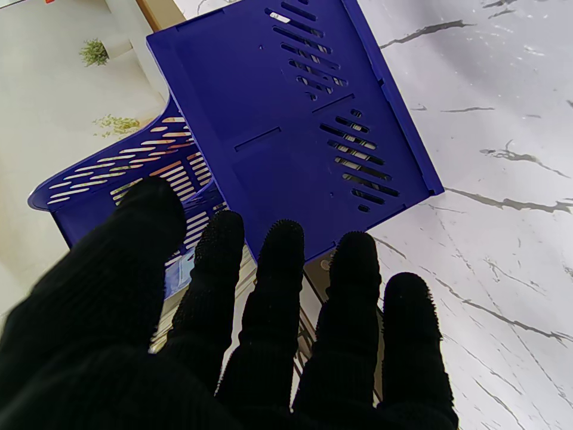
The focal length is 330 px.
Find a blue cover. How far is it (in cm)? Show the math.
Position in the image: (286, 96)
Opposite edges: (205, 159), (390, 73)
Span in pixels = sqrt((390 - 205)^2 + (159 - 73)^2) = 204 px
Physical span ≈ 12.5 cm
Distance from the camera = focal length * physical span / span in pixels = 330 * 12.5 / 204 = 20.2 cm
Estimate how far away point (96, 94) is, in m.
0.777
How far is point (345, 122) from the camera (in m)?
0.202
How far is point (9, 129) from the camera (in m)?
0.736
